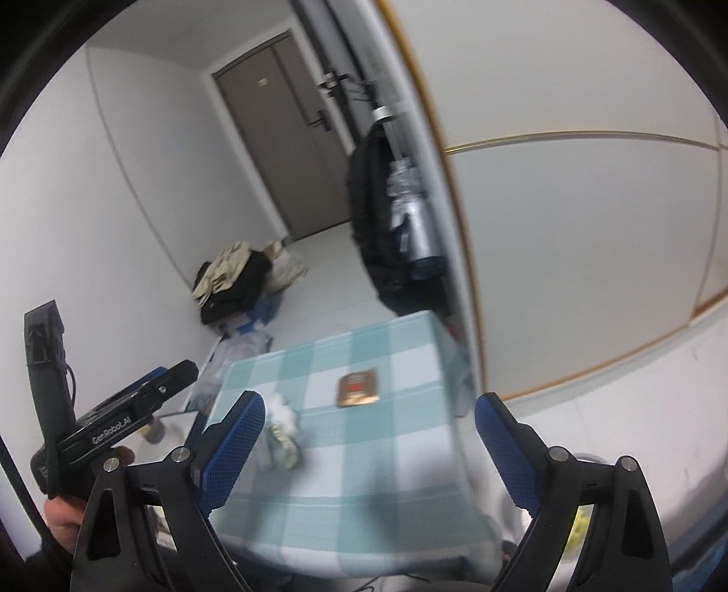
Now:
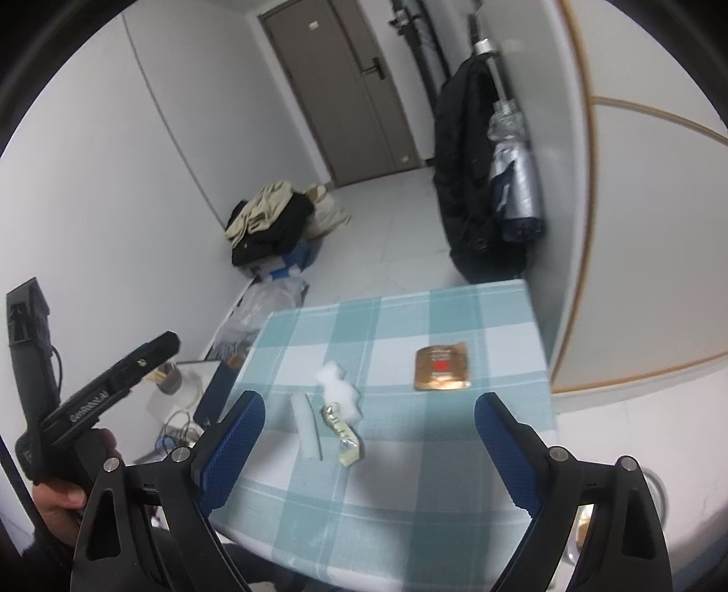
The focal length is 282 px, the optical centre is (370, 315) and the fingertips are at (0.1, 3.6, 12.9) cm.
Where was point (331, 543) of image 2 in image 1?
[282, 528]
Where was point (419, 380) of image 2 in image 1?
[341, 399]
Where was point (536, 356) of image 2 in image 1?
[431, 370]
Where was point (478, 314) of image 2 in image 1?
[387, 344]
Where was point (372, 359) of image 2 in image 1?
[308, 388]
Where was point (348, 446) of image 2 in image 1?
[290, 454]
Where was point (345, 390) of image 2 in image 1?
[287, 413]
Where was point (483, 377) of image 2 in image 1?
[389, 392]
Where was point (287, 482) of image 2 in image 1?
[250, 487]
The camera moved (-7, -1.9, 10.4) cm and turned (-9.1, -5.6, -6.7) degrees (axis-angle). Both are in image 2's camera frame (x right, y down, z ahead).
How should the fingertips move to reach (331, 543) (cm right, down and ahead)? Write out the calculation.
In image 1: (282, 528)
Lens distortion: noticeable, but triangulation still works here
Without the rotation = (282, 528) rotated by (9.1, 5.6, 6.7) degrees = (299, 452)
Shift in y = 452 - 543 = -91 px
Pixels from centre = 452 - 315 = 137 px
Depth = (focal length * move down - pixels from centre * move ahead) / shift = (282 * (-1.9) - 137 * 10.4) / (-91) = (-535.8 - 1424.8) / (-91) = -1960.6 / (-91) = 21.5 cm
Right of the camera: about -4.0 cm
Down from the camera: about 23.2 cm
Offset = (right, down, depth) - fingertips = (-4.0, 23.2, 21.5) - (0.1, 3.6, 12.9) = (-4.1, 19.6, 8.6) cm
Between the fingers? no
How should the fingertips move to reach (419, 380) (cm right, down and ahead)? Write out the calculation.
In image 1: (341, 399)
Lens distortion: too large to triangulate
Estimated depth: about 30.6 cm
Right of the camera: about 5.5 cm
Down from the camera: about 7.2 cm
Offset = (right, down, depth) - fingertips = (5.5, 7.2, 30.6) - (0.1, 3.6, 12.9) = (5.4, 3.6, 17.7) cm
Between the fingers? no
